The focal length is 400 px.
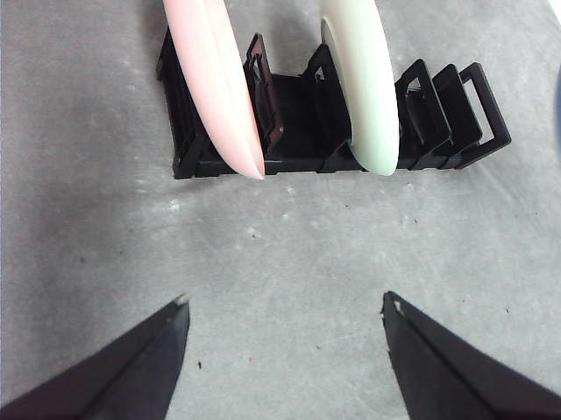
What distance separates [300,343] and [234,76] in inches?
9.44

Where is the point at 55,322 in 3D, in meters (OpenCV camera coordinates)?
(-0.168, 0.082, 0.290)

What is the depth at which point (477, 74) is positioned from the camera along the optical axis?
0.53m

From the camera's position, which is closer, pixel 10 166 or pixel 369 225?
pixel 10 166

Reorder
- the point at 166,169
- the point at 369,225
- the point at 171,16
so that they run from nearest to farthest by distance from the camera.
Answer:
1. the point at 171,16
2. the point at 166,169
3. the point at 369,225

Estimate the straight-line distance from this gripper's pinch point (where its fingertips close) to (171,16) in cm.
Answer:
20.4

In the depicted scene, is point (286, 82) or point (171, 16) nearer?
point (171, 16)

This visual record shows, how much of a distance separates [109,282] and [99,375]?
258 millimetres

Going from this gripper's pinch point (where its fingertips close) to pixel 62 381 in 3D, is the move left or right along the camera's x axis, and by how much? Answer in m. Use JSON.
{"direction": "left", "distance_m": 0.045}

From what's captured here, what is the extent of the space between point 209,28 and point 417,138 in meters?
0.33

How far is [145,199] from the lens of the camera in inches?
13.82

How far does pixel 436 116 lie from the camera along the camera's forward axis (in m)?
0.47

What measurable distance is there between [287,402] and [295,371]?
1.01 inches

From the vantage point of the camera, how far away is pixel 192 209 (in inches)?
14.45

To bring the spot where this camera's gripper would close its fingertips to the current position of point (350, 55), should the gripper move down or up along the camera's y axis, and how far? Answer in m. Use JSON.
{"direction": "up", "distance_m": 0.150}

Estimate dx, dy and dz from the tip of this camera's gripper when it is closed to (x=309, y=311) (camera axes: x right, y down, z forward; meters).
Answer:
(0.021, 0.068, 0.260)

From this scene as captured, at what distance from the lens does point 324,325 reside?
385mm

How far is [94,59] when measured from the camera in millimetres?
376

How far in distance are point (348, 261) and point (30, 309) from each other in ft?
0.93

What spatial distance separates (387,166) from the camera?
0.35 metres

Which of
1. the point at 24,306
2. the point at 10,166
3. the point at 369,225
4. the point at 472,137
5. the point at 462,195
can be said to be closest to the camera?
the point at 24,306

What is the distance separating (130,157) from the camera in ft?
1.17

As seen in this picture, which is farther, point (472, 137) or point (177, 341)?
point (472, 137)

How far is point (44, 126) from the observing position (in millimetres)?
335

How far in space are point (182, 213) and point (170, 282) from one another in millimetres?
64

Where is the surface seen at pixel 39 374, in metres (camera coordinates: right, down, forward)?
(-0.171, 0.114, 0.276)

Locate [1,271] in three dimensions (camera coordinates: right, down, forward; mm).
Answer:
(-205, 44, 287)
